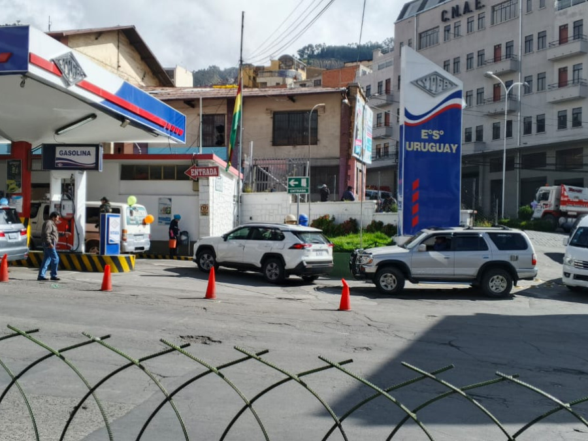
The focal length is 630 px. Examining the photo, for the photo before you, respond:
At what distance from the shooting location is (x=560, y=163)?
51781 millimetres

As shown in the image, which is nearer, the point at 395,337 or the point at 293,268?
the point at 395,337

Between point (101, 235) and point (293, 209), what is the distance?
33.7 ft

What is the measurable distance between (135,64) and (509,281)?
94.2 ft

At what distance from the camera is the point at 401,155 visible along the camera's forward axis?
67.4ft

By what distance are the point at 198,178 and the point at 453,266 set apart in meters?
11.2

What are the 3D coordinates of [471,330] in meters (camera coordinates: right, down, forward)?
(3.23, 2.00, 11.71)

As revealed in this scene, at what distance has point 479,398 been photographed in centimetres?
726

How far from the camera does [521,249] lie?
16.7 metres

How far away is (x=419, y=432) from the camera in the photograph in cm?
610

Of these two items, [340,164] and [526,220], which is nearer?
[340,164]

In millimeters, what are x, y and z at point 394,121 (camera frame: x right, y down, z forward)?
(10992, -10769, 69688)

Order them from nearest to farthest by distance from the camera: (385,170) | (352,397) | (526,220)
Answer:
1. (352,397)
2. (526,220)
3. (385,170)

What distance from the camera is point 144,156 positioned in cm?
2528

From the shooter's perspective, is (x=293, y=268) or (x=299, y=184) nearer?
(x=293, y=268)

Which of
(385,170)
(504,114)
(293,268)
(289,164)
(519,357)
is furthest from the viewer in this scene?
(385,170)

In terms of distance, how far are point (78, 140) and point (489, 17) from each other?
149 ft

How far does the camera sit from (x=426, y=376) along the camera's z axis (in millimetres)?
3150

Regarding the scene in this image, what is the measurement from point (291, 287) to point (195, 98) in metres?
19.7

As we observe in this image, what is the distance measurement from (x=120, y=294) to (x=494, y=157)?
163 feet

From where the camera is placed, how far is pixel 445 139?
2093 cm

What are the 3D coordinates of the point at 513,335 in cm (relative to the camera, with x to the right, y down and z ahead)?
(387, 203, 1136)

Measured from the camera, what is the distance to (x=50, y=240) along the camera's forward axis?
1540 centimetres
